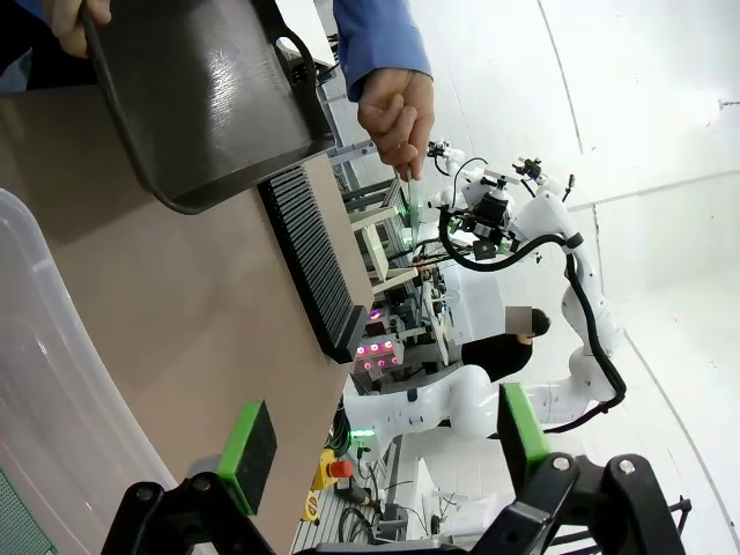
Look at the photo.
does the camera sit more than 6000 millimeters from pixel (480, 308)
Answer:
No.
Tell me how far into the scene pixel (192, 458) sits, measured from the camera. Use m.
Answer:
Roughly 0.368 meters.
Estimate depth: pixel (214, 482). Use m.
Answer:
Roughly 0.101 meters.
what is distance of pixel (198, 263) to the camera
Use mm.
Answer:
Roughly 461 millimeters.
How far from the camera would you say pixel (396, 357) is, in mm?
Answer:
Roughly 3028 millimeters.
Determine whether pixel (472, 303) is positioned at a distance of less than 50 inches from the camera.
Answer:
No.
